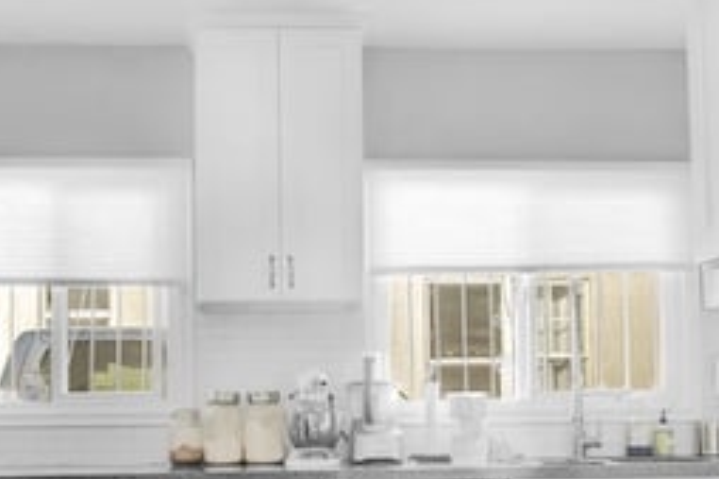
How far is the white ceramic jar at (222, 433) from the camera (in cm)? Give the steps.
Edges: (222, 392), (222, 466)
Real size ≈ 26.7 cm
Size in pixels = 466 − 392 = 74 px
Focal length ≈ 1080 px
Depth = focal length × real size ÷ size in pixels = 1080 × 26.7 ÷ 74 = 389.7 cm
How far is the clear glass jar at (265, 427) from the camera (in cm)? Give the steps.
Edges: (265, 391), (265, 465)
Real size ≈ 26.6 cm
Size in pixels = 465 − 391 = 74 px
Depth = focal length × real size ÷ size in pixels = 1080 × 26.6 ÷ 74 = 388.2 cm
